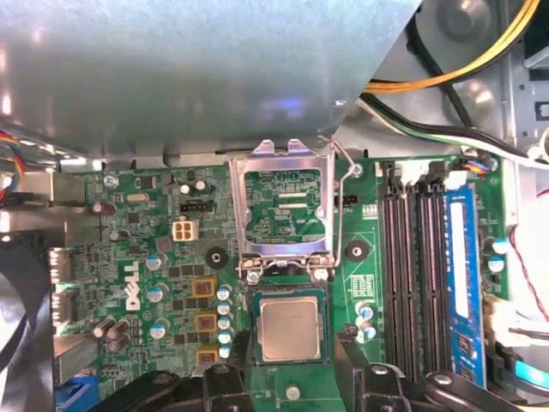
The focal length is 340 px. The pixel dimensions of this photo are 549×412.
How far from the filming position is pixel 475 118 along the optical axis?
19.2 centimetres

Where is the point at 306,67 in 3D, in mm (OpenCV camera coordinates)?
(8, -37, 87)

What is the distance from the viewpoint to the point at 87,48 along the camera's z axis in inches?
2.86

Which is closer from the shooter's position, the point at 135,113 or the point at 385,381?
the point at 385,381

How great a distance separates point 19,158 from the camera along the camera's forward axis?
13.4cm

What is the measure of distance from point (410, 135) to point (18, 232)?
180 millimetres

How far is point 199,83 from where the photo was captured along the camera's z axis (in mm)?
94

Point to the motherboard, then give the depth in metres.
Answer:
(155, 258), 0.173 metres

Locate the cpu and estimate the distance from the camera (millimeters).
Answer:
[292,330], 176 millimeters

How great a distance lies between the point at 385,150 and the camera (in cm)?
19.2

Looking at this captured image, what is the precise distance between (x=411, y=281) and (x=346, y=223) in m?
0.045

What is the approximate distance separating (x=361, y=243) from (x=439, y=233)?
1.55 inches

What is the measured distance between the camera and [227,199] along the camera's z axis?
183mm

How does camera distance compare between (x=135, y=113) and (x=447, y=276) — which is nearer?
(x=135, y=113)

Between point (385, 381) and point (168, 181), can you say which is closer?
point (385, 381)

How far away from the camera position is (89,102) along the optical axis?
0.106 metres

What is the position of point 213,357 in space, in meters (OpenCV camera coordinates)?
(-0.031, 0.075, 0.174)

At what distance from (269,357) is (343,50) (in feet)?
0.492

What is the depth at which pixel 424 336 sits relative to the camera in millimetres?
178

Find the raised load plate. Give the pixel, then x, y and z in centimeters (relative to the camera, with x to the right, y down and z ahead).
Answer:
[285,207], at (0.6, -0.2, 18.2)
